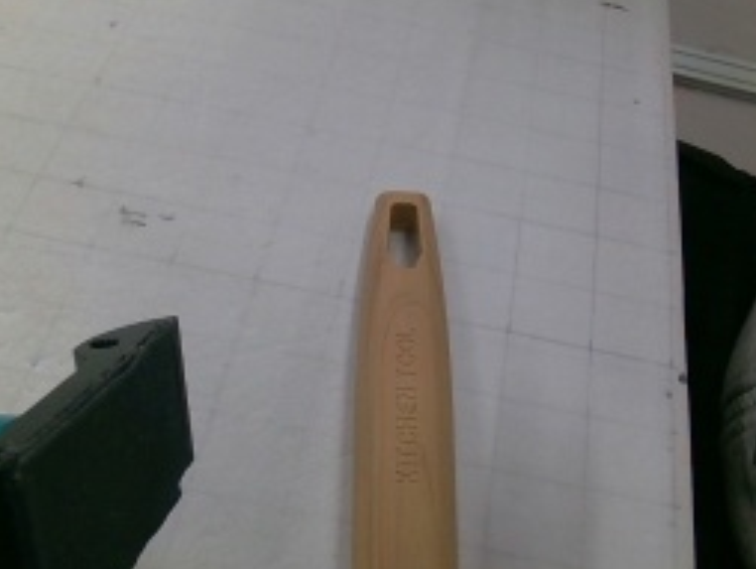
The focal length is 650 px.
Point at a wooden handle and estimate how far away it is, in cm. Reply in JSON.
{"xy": [406, 451], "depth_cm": 14.0}
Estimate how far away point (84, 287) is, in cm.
17.2
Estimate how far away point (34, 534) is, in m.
0.058
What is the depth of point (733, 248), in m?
0.316
